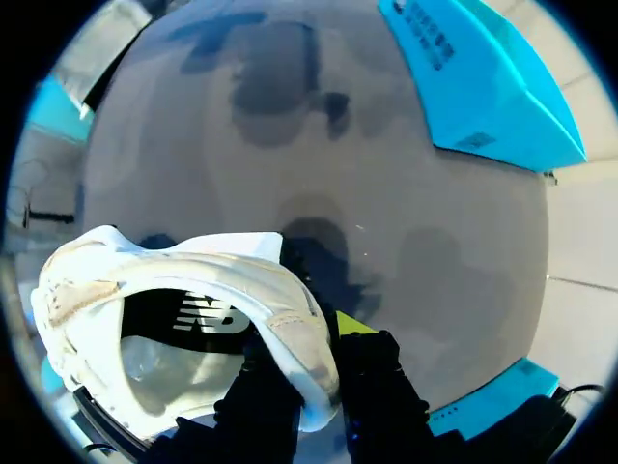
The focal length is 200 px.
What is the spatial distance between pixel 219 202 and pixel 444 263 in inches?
9.88

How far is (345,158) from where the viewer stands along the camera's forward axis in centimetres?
19.0

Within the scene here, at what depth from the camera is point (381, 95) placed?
0.190 metres

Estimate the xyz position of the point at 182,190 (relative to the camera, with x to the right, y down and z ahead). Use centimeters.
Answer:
(-15.5, -5.2, 18.1)

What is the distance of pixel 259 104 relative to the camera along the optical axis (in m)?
0.183

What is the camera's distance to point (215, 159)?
0.599 feet

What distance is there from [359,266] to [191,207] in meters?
0.186

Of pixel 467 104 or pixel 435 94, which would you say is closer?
pixel 467 104

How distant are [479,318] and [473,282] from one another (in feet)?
0.205

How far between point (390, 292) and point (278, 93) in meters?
0.250

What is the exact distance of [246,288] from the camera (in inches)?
2.98

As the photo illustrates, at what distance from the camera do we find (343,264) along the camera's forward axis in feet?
0.635

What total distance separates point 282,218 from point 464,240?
0.688 feet

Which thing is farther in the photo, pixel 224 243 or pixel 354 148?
pixel 354 148

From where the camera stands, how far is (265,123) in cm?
18.4

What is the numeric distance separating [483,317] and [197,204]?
39.2 cm

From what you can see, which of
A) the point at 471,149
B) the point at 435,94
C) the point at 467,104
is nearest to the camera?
the point at 467,104

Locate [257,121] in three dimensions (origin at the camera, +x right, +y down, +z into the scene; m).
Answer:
(-0.070, -0.124, 0.184)

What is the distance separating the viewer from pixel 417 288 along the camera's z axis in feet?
0.653

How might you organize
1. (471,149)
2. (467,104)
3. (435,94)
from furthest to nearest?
(471,149)
(435,94)
(467,104)

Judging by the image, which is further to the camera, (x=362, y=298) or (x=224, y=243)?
(x=362, y=298)

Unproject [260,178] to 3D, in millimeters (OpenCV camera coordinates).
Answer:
(-61, -58, 186)

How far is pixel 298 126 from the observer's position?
0.187 metres
